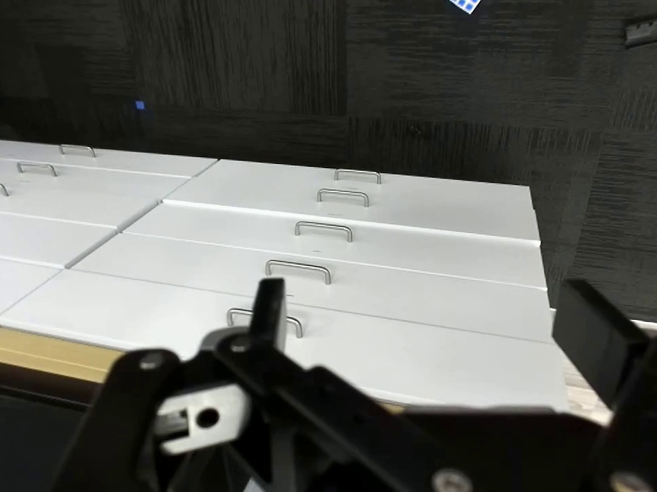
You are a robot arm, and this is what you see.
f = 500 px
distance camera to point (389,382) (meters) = 0.604
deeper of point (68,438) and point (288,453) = point (68,438)
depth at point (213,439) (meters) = 0.116
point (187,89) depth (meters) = 1.417
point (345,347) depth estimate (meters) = 0.665
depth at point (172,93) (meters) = 1.435
